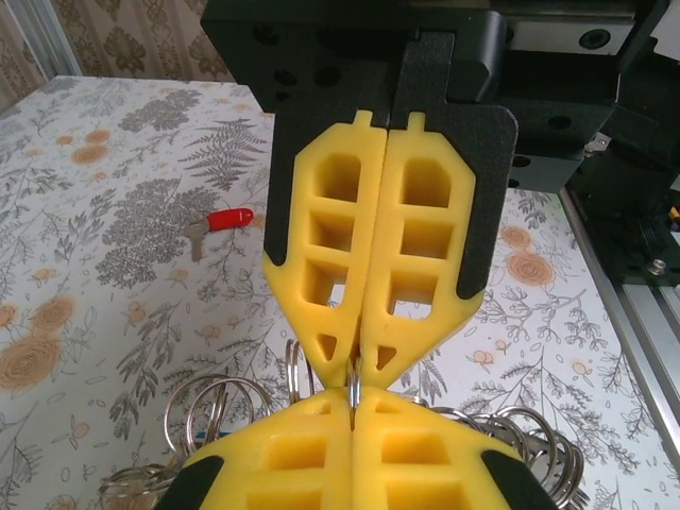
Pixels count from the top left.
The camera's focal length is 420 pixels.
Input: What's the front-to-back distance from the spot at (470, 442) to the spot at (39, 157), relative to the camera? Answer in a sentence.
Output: The additional distance from the camera to the spot at (39, 157), beyond the spot at (470, 442), is 41.4 centimetres.
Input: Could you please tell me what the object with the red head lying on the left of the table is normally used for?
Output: Opening a lock
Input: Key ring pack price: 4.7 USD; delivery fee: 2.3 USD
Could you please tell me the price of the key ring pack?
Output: The key ring pack costs 4.7 USD.
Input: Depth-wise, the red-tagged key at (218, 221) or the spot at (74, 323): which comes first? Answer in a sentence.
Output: Between the red-tagged key at (218, 221) and the spot at (74, 323), the one that comes first in depth is the spot at (74, 323).
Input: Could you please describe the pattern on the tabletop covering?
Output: It has a botanical print of grey leaves and branches with orange flowers on a white background.
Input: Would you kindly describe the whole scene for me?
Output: Yellow and black gripper fingers meet over a table with a plant-patterned covering, with a metal ring between their tips. Several more metal rings are gathered near the bottom, and a key with a red head lies to the left. Dark machinery and a metal rail are visible on the right, with patterned wallpaper or fabric in the background.
